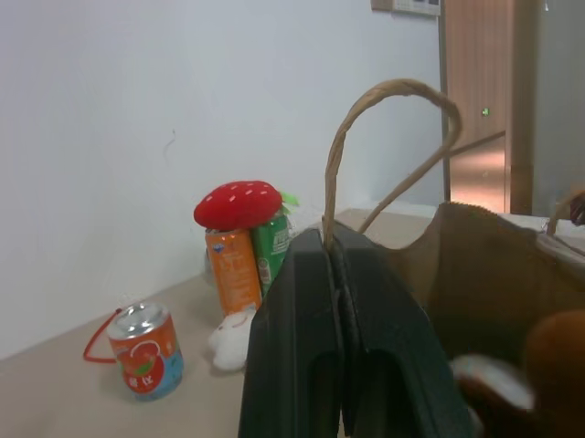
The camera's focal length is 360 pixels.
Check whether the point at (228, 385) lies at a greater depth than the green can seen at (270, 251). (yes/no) No
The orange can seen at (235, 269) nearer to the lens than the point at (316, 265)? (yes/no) No
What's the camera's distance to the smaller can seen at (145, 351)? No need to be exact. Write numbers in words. Thirty-eight centimetres
